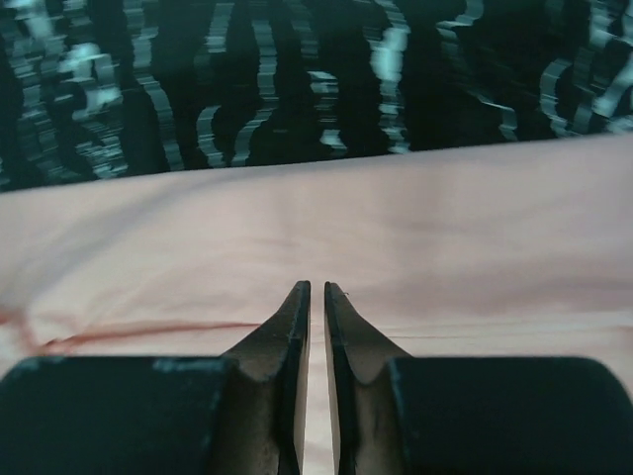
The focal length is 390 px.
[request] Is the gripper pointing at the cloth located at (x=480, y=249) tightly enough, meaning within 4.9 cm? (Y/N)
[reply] N
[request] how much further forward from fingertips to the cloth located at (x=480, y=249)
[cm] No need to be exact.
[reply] about 5 cm
